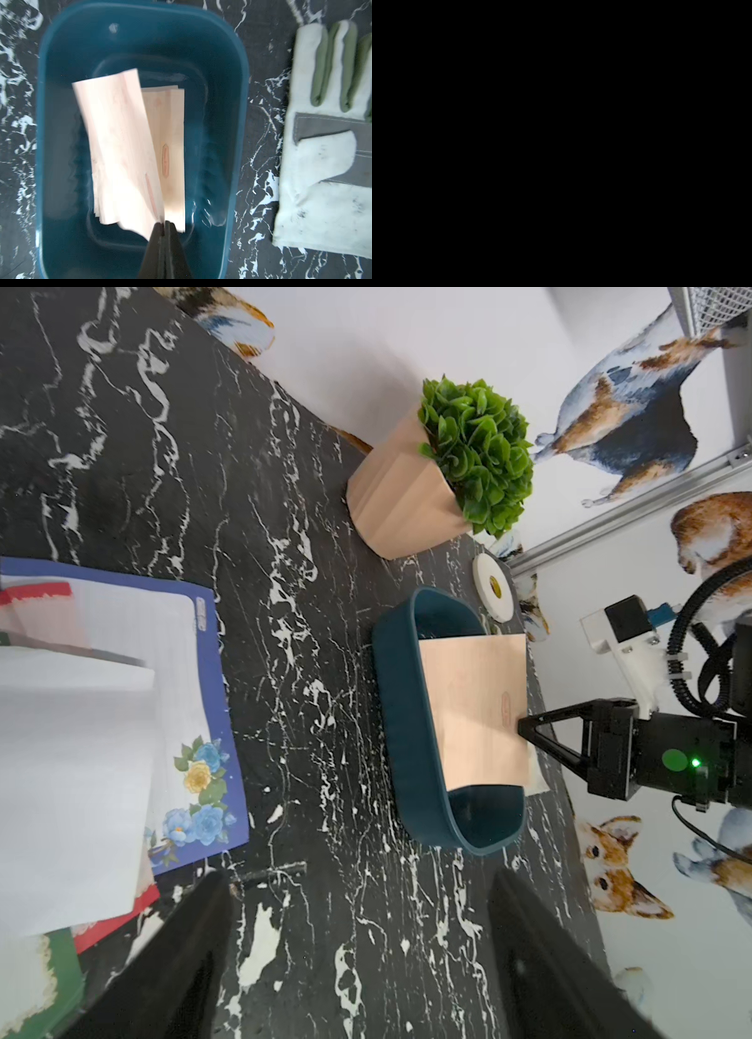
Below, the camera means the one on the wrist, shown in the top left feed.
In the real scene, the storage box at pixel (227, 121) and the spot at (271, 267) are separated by 204 mm, point to point.
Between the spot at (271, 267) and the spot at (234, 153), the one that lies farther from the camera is the spot at (271, 267).
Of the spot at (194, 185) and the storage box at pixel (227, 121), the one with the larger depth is the spot at (194, 185).
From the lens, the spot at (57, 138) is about 125 mm away.
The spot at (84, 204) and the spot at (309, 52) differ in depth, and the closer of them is the spot at (84, 204).
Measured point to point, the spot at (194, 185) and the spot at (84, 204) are 132 mm apart.
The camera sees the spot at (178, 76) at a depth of 183 mm.
